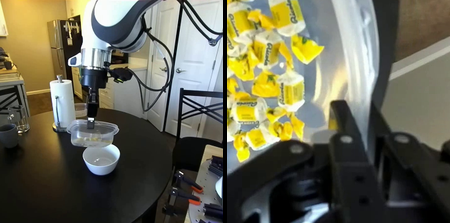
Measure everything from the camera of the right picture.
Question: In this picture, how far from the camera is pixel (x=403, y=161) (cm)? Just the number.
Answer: 12.1

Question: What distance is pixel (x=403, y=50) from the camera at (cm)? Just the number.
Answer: 119.4

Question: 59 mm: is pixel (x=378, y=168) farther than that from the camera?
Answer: Yes.

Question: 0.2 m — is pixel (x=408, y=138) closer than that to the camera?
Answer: Yes.

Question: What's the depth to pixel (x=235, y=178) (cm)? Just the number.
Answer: 10.3

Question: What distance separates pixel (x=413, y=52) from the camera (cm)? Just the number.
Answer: 120.7

